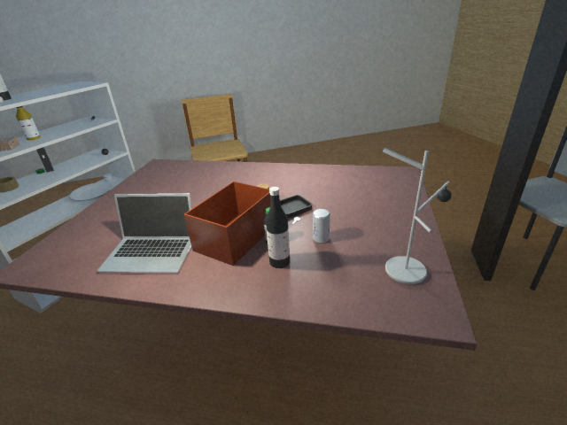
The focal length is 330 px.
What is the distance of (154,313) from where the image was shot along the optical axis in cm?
188.5

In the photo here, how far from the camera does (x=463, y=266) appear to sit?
2.078m

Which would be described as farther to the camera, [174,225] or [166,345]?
[166,345]

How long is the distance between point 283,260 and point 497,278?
1512 millimetres

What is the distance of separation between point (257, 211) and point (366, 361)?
902 mm

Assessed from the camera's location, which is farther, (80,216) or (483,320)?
(483,320)

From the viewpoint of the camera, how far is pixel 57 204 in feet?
6.900

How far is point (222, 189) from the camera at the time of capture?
1.380 meters

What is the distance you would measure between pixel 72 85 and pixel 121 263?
1.381 m

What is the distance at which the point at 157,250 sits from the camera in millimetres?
1306

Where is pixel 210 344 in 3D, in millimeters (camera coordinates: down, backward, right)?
(670, -1688, -370)

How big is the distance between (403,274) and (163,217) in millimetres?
934

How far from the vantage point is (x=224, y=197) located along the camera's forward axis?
1403 millimetres

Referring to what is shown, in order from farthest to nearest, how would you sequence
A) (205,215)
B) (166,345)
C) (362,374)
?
(166,345) → (362,374) → (205,215)

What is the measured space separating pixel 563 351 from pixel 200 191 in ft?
6.245

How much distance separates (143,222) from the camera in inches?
53.54

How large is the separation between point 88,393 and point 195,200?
99.3 cm

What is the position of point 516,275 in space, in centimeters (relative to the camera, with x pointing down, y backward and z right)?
(37.7, -198.7, 139.1)

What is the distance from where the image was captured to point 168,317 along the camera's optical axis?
73.11 inches

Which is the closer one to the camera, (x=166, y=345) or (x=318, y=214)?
(x=318, y=214)

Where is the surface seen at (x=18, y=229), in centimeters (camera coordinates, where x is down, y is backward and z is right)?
(9.7, -187.2, -148.9)

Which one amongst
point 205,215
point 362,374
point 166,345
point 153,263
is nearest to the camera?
point 153,263

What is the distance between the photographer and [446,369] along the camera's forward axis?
4.945 ft
